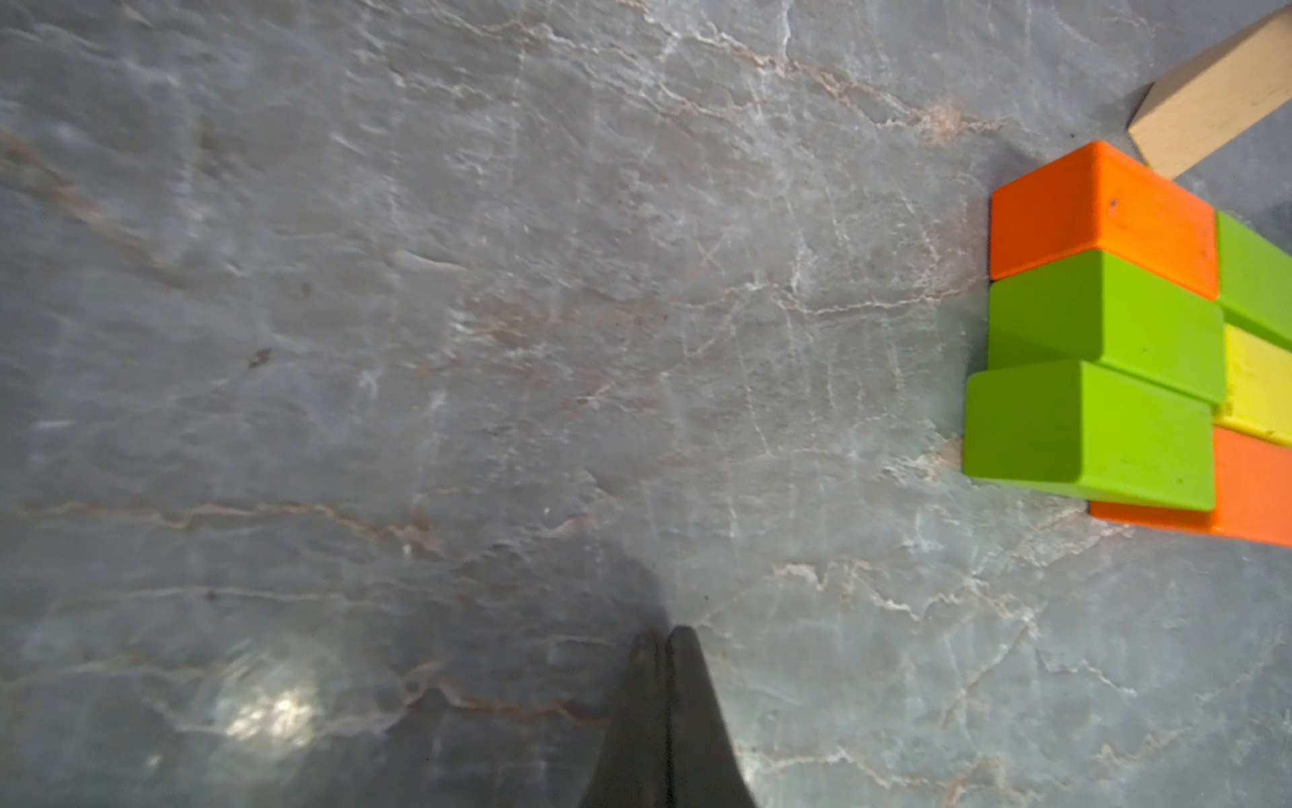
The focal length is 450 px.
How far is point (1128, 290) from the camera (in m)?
0.121
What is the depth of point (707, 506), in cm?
10.7
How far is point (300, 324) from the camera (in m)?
0.084
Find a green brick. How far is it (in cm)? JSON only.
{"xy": [1092, 310], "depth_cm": 11.9}
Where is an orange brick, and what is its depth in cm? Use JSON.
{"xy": [1092, 200], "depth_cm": 12.2}
